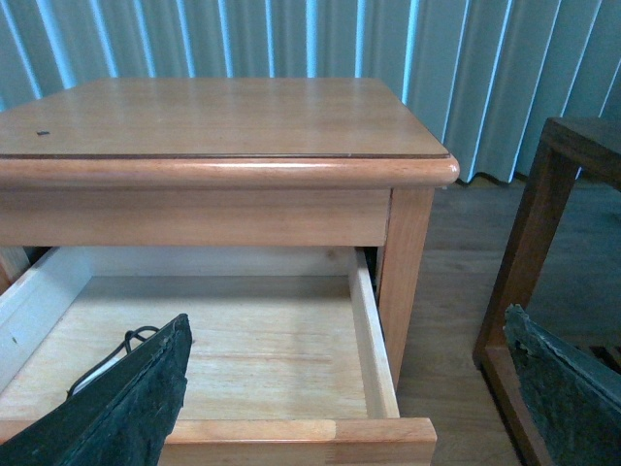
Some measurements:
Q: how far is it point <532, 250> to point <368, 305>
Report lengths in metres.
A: 0.391
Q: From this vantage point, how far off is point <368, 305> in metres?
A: 0.359
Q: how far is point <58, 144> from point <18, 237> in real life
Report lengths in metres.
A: 0.099
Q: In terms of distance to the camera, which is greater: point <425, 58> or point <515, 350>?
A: point <425, 58>
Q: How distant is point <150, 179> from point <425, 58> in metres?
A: 1.193
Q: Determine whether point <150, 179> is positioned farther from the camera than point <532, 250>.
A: no
